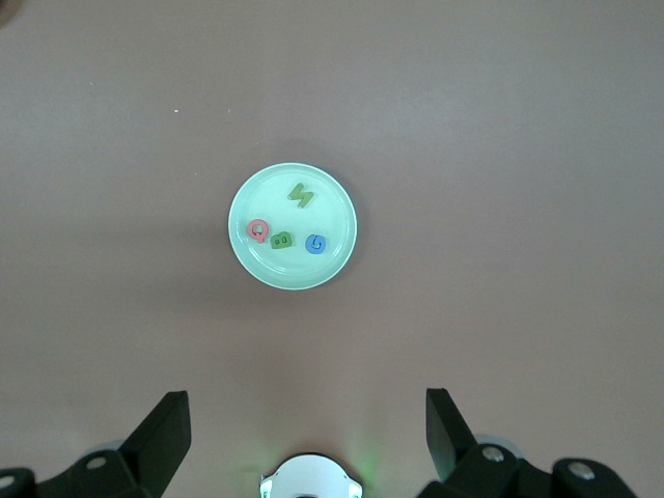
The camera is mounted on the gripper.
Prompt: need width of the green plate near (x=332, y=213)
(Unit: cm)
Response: 19.9 centimeters

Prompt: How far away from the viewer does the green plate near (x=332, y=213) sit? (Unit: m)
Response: 0.634 meters

